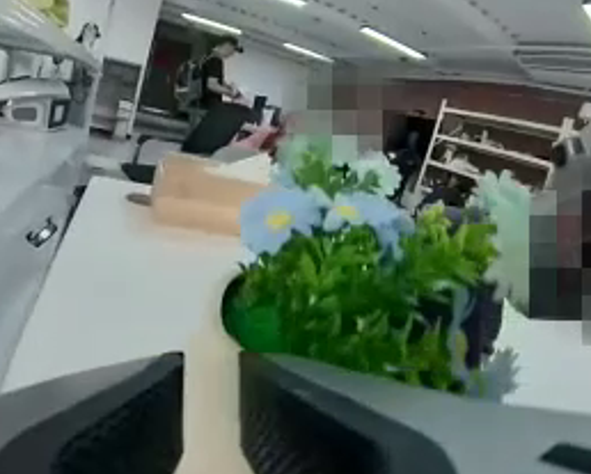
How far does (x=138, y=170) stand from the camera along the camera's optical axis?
1931 millimetres

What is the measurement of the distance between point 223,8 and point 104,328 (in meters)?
5.542

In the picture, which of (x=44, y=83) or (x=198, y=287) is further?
(x=44, y=83)

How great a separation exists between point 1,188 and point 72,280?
0.573m

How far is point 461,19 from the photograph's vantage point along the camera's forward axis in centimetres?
370.0

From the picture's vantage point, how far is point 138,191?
1.789ft

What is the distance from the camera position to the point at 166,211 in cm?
43.6

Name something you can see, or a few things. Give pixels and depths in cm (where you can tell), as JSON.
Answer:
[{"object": "wooden tray", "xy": [205, 193], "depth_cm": 45.0}, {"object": "flower pot", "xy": [365, 278]}, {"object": "tabletop", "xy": [113, 289], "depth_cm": 27.5}]

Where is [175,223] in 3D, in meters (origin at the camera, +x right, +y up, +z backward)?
(-0.162, 0.017, -0.450)

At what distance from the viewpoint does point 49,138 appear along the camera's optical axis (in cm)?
122.8

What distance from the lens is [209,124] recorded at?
2.106 metres

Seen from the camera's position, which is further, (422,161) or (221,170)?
(422,161)

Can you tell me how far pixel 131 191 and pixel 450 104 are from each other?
591.9cm

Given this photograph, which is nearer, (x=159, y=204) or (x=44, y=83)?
(x=159, y=204)

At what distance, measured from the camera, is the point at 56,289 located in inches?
9.46

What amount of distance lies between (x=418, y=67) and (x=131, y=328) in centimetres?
626.6

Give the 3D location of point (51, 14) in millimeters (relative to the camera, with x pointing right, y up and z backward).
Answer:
(-524, 494, -544)

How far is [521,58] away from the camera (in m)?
4.069
